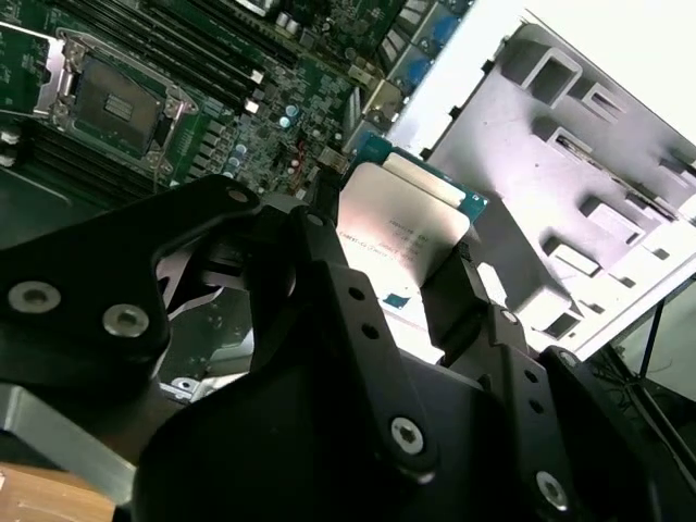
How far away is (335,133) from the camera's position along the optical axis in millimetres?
324

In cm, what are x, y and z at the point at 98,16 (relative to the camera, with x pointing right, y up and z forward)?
(-16.6, 16.2, 28.4)

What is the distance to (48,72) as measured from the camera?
297 mm

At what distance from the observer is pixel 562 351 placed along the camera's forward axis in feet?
0.376

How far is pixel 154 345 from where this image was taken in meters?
0.065

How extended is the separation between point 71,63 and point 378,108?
234 mm

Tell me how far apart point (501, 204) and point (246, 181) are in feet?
0.688

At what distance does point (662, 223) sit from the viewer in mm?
386

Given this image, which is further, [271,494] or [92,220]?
[92,220]

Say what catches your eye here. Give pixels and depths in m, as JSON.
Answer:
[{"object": "cpu", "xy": [397, 223], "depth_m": 0.143}]

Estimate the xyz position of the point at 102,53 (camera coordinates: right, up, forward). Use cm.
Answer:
(-17.0, 14.3, 29.7)

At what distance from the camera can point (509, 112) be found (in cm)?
33.3

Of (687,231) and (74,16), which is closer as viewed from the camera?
(74,16)

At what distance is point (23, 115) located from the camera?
0.316 metres

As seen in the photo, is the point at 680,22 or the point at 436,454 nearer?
the point at 436,454

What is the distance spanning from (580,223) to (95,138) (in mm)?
412

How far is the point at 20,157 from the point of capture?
32.9cm
